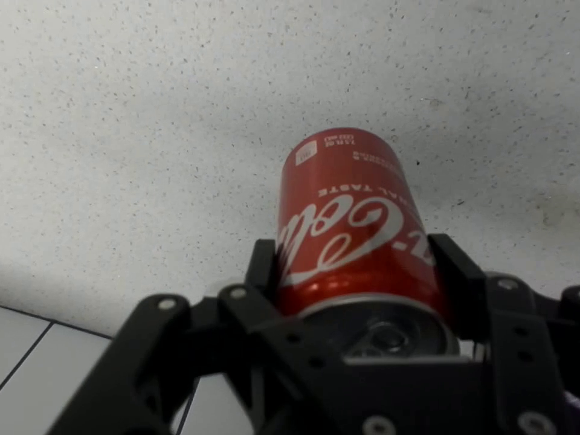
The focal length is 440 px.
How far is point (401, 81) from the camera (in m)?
0.356
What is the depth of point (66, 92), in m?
0.408
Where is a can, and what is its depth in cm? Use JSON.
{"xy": [357, 272], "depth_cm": 12.8}
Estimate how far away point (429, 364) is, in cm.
9.2
